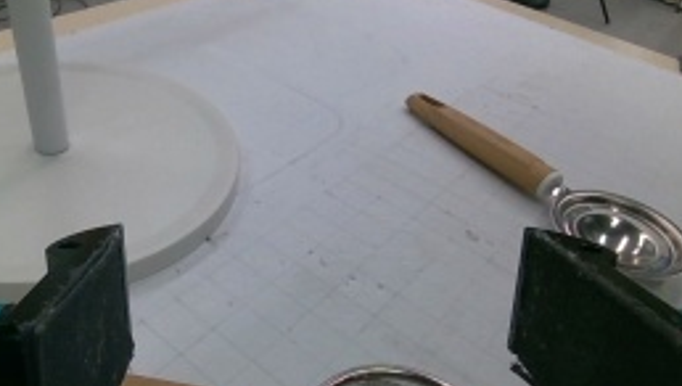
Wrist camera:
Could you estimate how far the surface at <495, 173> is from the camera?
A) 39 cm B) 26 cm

A) 39 cm

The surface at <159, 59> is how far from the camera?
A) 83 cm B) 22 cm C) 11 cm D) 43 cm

D) 43 cm

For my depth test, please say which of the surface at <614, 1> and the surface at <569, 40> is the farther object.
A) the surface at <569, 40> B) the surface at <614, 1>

B) the surface at <614, 1>

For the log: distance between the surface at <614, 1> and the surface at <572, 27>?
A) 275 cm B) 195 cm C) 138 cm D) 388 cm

A) 275 cm

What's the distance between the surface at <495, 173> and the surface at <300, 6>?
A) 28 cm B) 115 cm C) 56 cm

A) 28 cm

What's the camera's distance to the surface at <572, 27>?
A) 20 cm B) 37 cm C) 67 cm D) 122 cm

C) 67 cm

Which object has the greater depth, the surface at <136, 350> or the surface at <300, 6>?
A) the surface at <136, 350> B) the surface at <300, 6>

B) the surface at <300, 6>

